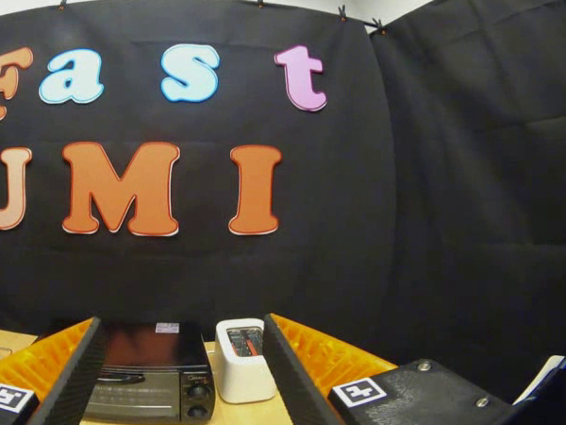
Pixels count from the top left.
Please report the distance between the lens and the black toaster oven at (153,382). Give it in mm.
Roughly 385 mm
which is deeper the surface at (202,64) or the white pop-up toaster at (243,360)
The surface at (202,64)
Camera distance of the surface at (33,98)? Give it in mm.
Roughly 657 mm
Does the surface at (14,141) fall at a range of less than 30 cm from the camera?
No
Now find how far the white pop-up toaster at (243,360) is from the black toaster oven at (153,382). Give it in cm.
Roughly 17.8 cm
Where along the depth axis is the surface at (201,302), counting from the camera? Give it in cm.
Roughly 86.7 cm
